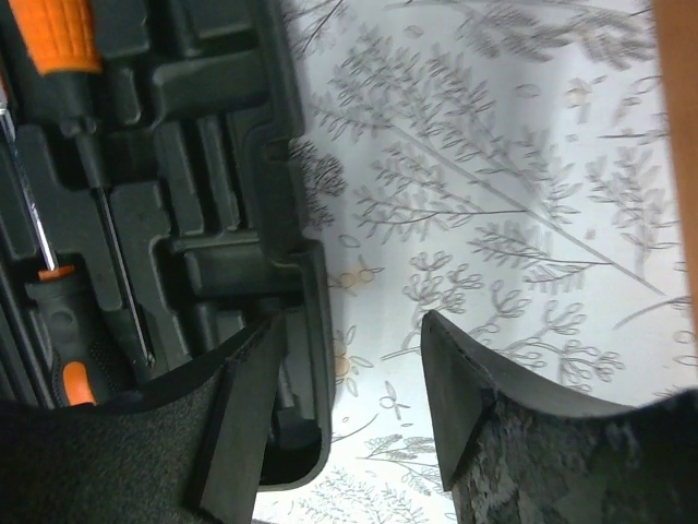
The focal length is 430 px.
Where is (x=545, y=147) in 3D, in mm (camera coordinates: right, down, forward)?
(73, -45, 160)

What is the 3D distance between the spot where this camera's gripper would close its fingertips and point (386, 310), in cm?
4.4

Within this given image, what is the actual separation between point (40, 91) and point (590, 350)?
249mm

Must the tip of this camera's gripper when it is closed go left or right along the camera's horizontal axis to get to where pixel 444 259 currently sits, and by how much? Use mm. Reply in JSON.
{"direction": "right", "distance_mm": 39}

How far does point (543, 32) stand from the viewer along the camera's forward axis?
0.15m

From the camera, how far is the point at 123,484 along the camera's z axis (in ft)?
0.18

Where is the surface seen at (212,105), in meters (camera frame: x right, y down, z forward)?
(-0.051, -0.058, 0.153)

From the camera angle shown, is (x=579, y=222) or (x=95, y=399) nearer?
(x=579, y=222)

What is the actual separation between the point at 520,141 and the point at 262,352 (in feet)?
0.40

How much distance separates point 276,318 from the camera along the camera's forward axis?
0.14 meters

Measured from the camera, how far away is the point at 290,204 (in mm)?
161

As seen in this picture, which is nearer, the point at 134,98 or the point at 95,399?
the point at 134,98

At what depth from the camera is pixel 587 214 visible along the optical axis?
0.17m

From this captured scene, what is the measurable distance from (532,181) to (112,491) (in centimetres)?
16.2

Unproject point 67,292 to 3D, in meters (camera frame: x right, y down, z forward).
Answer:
(-0.124, 0.011, 0.183)

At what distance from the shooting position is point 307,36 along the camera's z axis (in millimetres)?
163

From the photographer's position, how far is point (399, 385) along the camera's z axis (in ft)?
0.66

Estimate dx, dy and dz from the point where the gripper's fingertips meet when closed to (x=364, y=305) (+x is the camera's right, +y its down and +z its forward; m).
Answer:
(0.006, -0.002, 0.042)

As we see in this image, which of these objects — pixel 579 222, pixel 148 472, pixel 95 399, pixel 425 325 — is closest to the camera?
pixel 148 472

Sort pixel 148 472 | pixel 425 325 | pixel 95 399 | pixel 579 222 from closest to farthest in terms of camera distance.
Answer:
pixel 148 472 < pixel 425 325 < pixel 579 222 < pixel 95 399

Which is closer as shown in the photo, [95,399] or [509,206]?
[509,206]

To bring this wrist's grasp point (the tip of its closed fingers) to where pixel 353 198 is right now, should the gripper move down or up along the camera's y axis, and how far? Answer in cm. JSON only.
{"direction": "up", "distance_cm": 4.7}

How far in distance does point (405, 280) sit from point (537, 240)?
0.06 m

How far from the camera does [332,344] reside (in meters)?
0.19

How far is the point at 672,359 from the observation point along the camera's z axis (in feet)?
0.58

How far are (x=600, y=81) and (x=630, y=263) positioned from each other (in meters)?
0.07

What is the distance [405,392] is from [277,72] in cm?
14.6
